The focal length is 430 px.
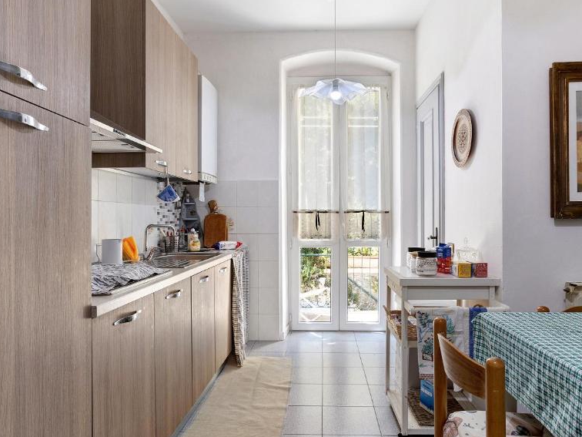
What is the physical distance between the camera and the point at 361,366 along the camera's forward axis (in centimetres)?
344

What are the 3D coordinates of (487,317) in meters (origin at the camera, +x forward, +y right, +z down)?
(1.56, 0.73, 0.37)

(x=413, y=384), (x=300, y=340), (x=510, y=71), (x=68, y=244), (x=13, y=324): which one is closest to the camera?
(x=13, y=324)

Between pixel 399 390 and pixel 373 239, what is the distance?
88.1 inches

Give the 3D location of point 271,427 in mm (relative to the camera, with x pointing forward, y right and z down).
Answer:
(2442, -108, 1179)

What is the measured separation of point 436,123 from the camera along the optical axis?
339 centimetres

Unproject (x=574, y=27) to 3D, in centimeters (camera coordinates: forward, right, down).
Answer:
(218, 146, -98)

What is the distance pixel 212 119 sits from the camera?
3961 millimetres

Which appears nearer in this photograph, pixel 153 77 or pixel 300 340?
pixel 153 77

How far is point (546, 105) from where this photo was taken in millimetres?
2174

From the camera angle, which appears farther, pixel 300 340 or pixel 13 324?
pixel 300 340

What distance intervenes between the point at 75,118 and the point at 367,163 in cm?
347

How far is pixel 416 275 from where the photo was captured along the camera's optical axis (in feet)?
7.73

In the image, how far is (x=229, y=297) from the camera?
345 centimetres

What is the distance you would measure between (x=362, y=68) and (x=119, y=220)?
2.97 metres

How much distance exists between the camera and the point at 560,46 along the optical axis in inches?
85.7

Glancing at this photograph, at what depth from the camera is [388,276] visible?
264cm

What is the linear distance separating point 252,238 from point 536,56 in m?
2.76

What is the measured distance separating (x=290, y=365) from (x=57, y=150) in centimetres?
272

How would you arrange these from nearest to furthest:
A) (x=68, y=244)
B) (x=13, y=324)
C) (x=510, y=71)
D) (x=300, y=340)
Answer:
(x=13, y=324) < (x=68, y=244) < (x=510, y=71) < (x=300, y=340)

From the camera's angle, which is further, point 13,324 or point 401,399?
point 401,399

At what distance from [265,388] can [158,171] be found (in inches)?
63.9

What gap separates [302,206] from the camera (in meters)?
4.52
